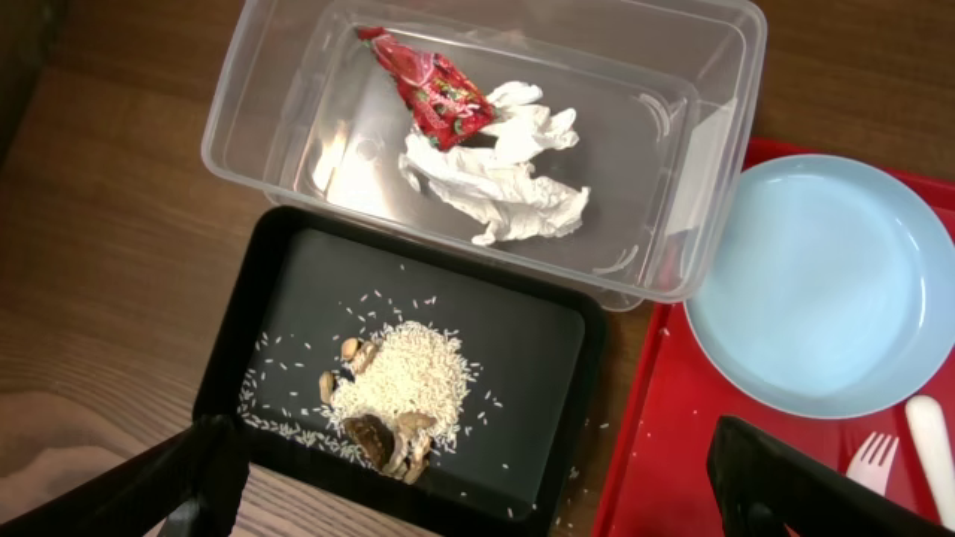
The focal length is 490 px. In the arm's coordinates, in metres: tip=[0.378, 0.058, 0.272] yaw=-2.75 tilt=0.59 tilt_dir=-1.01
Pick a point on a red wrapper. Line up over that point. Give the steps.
Red wrapper: at (452, 111)
Where the gripper would land: (515, 361)
Error right in the image ~ -0.047 m
Error up in the image ~ 0.185 m
Image right, in the arm's axes = (cos(yaw), sin(yaw)) = (cos(-2.75), sin(-2.75)) = (-0.924, -0.382)
Image up, in the arm's axes = (-sin(yaw), cos(yaw)) = (0.382, -0.924)
Move = error right * image right + error up * image up = -0.047 * (-0.924, -0.382) + 0.185 * (0.382, -0.924) = (0.114, -0.153) m
New position = tip + move = (0.378, 0.058) + (0.114, -0.153) = (0.492, -0.095) m
Distance to move = sqrt(0.114**2 + (-0.153)**2) = 0.191 m
Lined up to begin with (within 0.02 m)? 0.191 >= 0.02, so no
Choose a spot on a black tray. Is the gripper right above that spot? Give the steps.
Black tray: at (320, 261)
Where the gripper would land: (515, 361)
Error right in the image ~ -0.159 m
Error up in the image ~ 0.076 m
Image right, in the arm's axes = (cos(yaw), sin(yaw)) = (cos(-2.75), sin(-2.75)) = (-0.924, -0.382)
Image up, in the arm's axes = (-sin(yaw), cos(yaw)) = (0.382, -0.924)
Move = error right * image right + error up * image up = -0.159 * (-0.924, -0.382) + 0.076 * (0.382, -0.924) = (0.176, -0.009) m
New position = tip + move = (0.378, 0.058) + (0.176, -0.009) = (0.554, 0.049) m
Distance to move = sqrt(0.176**2 + (-0.009)**2) = 0.176 m
Lined up (within 0.02 m)? 0.176 >= 0.02, so no
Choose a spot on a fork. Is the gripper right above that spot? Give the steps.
Fork: at (870, 467)
Where the gripper would land: (515, 361)
Error right in the image ~ 0.246 m
Error up in the image ~ -0.069 m
Image right, in the arm's axes = (cos(yaw), sin(yaw)) = (cos(-2.75), sin(-2.75)) = (-0.924, -0.382)
Image up, in the arm's axes = (-sin(yaw), cos(yaw)) = (0.382, -0.924)
Move = error right * image right + error up * image up = 0.246 * (-0.924, -0.382) + (-0.069) * (0.382, -0.924) = (-0.254, -0.030) m
New position = tip + move = (0.378, 0.058) + (-0.254, -0.030) = (0.124, 0.028) m
Distance to move = sqrt((-0.254)**2 + (-0.030)**2) = 0.256 m
Lined up (within 0.02 m)? 0.256 >= 0.02, so no
